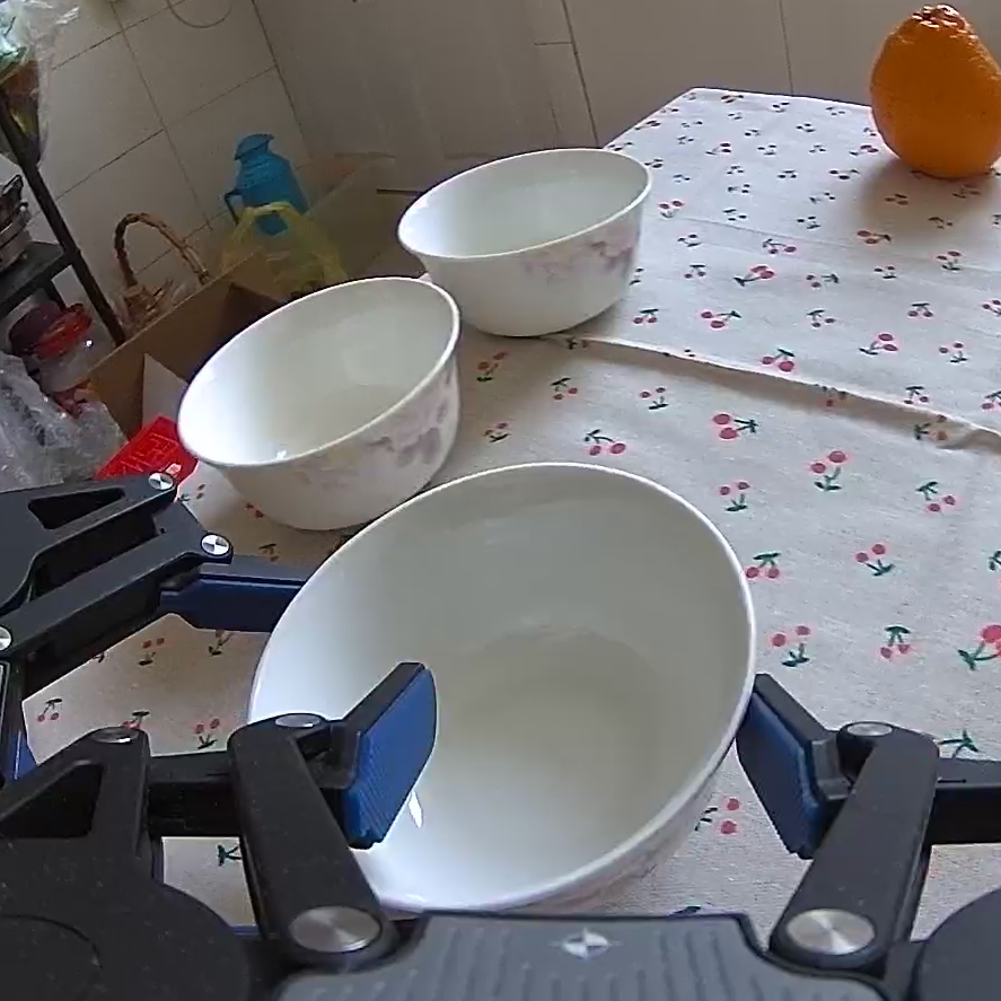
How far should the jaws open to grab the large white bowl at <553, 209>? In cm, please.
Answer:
9 centimeters.
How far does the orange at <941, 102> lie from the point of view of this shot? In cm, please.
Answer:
37 centimeters.
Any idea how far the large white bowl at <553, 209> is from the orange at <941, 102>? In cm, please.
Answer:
21 centimeters.
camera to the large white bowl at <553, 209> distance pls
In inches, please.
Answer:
15 inches.
